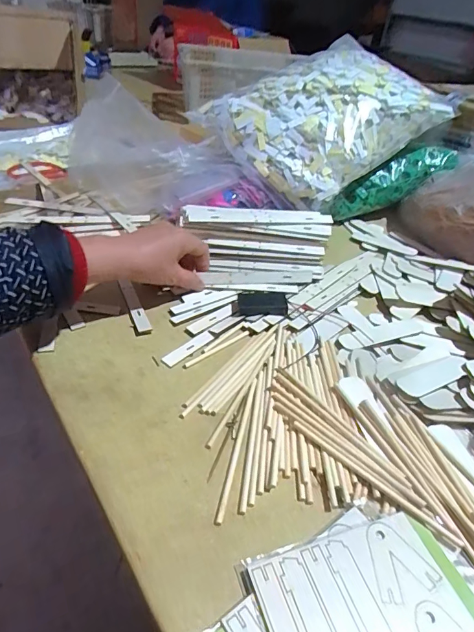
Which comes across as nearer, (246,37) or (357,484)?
(357,484)

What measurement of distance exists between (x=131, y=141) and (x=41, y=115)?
623 mm

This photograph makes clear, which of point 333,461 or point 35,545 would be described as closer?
point 333,461

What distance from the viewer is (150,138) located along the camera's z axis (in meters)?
0.583

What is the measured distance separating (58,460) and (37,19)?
3.327ft

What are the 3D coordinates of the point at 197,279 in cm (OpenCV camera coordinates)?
(-4.7, -4.4, 50.5)

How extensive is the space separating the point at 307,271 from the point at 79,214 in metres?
0.338

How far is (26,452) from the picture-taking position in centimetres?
107.8

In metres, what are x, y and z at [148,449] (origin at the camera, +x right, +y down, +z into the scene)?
(-0.074, 0.112, 0.357)

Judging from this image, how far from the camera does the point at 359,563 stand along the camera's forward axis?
0.964 ft

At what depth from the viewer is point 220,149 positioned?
0.720 meters

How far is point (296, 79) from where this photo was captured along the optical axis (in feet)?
2.108

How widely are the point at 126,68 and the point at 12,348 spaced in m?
1.129

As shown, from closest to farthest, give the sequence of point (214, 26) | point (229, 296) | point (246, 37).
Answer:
1. point (229, 296)
2. point (246, 37)
3. point (214, 26)

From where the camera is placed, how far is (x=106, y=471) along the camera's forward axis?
13.26 inches

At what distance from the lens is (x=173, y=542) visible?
0.299 metres

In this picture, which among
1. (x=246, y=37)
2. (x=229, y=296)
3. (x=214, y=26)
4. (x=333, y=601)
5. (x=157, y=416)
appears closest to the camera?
(x=333, y=601)

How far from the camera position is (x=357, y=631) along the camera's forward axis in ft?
0.862

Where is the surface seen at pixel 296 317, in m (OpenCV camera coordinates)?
(0.071, 0.002, 0.503)

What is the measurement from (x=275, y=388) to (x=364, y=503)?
126 millimetres

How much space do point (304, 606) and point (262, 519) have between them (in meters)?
0.064

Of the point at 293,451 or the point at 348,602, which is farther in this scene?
the point at 293,451

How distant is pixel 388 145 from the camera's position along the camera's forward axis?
64.9 cm
